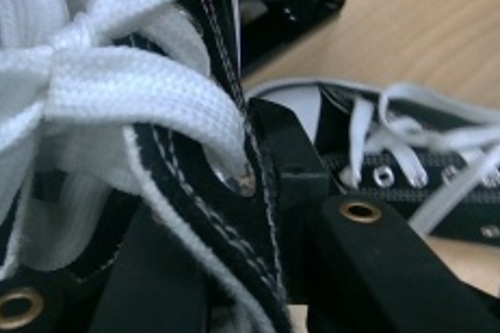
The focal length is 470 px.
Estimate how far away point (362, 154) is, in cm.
24.2
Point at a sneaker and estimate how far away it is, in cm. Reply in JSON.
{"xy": [68, 78], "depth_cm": 7.4}
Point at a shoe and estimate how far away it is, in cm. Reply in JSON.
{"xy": [481, 171], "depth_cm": 22.0}
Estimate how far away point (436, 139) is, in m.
0.23
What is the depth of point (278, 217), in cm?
8.3
